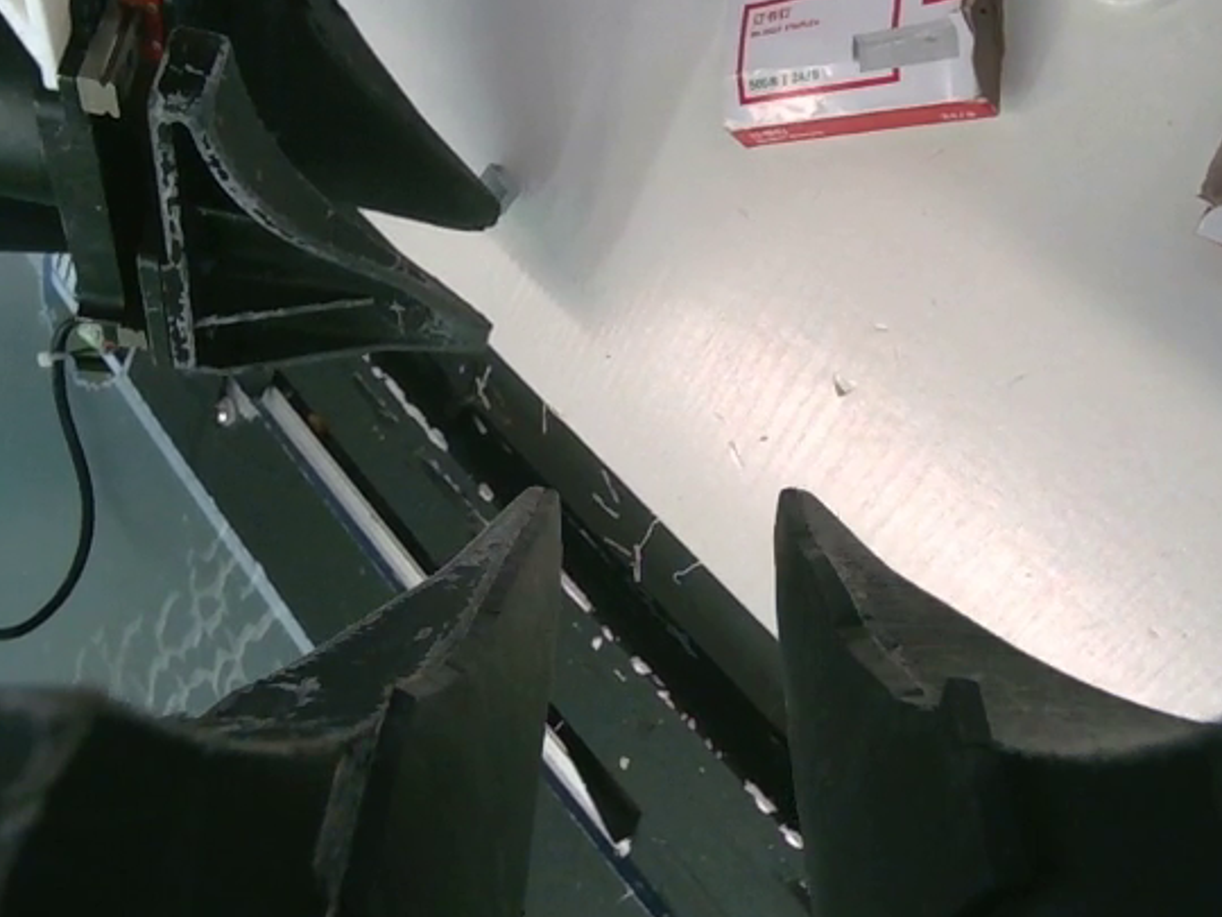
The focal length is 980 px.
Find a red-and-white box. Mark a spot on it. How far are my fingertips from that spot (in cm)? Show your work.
Where the fingertips would meet: at (666, 507), depth ≈ 14.9 cm
Red-and-white box: at (865, 41), depth ≈ 22.6 cm
Forward = object depth - fingertip depth = 22.6 - 14.9 = 7.7 cm
Right of the fingertips ≈ 4.5 cm
Down from the fingertips ≈ -9.9 cm
Distance = √(forward² + right² + down²) = √(7.7² + 4.5² + (-9.9)²) = 13.3 cm
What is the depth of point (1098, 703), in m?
0.074
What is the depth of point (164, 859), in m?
0.038
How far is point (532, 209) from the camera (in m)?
0.313
